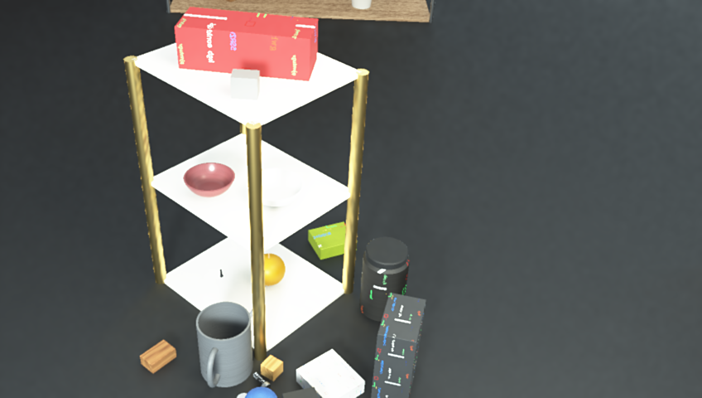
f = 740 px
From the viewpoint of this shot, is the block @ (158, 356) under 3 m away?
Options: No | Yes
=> Yes
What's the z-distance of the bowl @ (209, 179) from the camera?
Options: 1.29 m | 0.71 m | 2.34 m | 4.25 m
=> 1.29 m
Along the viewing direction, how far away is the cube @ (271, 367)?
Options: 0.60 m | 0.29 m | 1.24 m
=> 1.24 m
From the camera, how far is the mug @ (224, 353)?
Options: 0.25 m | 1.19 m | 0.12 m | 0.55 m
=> 1.19 m
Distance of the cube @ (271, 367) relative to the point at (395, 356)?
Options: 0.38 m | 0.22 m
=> 0.22 m
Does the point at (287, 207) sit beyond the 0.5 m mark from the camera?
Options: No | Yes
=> Yes
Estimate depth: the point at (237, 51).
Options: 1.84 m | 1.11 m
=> 1.11 m
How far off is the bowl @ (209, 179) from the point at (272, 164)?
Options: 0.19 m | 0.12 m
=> 0.12 m
